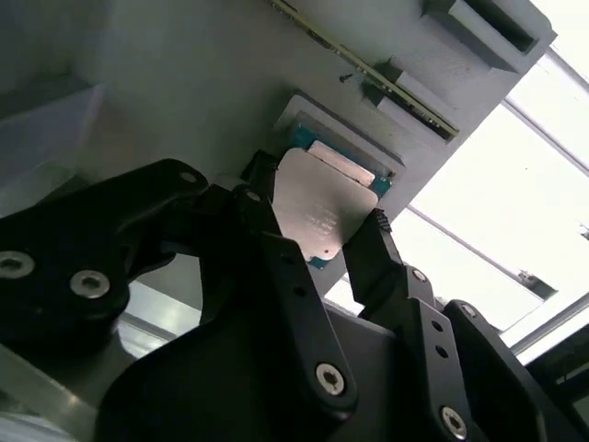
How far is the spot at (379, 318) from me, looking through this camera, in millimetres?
115 mm

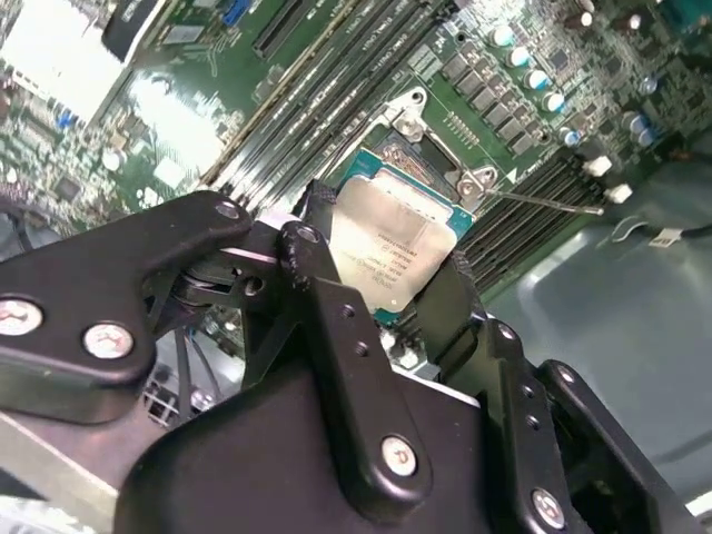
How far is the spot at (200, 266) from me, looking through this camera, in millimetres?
102 mm

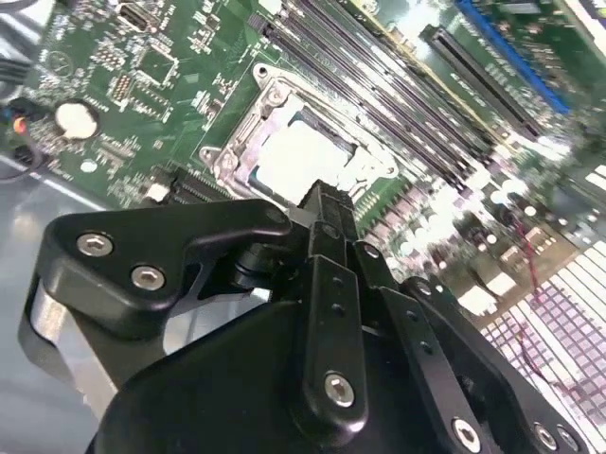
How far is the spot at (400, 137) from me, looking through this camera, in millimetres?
221 mm

